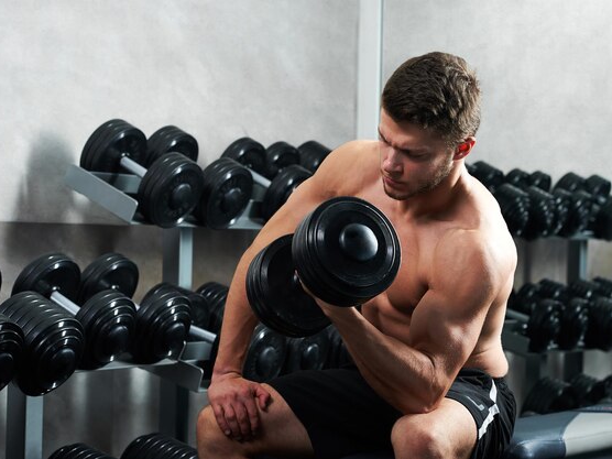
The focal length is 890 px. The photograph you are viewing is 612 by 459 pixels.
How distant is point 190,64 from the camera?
3437 millimetres

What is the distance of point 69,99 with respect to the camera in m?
3.10

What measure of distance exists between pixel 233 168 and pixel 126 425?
1043 mm

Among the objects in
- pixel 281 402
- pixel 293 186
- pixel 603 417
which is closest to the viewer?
pixel 281 402

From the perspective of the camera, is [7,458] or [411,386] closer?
[411,386]

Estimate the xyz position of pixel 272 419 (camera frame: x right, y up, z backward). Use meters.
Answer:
(-0.07, -0.37, -1.73)

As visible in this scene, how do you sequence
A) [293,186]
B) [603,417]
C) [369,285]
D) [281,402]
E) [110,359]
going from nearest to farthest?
1. [369,285]
2. [281,402]
3. [603,417]
4. [110,359]
5. [293,186]

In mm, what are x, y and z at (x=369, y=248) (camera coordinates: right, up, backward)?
(104, -31, -1472)

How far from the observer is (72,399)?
3.12 meters

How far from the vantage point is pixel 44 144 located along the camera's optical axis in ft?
9.98

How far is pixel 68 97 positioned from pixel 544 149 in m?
2.29

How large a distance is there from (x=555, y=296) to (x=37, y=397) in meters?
2.24

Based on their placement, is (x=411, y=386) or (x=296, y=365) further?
(x=296, y=365)

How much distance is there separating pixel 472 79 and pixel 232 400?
0.77 meters

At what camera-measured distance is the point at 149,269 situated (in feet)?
11.0

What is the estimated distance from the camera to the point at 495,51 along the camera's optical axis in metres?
4.17

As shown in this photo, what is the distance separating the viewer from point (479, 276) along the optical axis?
5.46 ft

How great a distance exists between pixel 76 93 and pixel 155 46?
38 centimetres

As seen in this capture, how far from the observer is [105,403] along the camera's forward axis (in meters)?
3.22

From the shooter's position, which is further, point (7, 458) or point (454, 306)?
point (7, 458)

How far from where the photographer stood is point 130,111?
10.7 feet

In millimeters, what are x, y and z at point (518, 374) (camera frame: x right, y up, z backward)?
(1025, -699, -4305)

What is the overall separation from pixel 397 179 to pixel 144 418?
1.99m
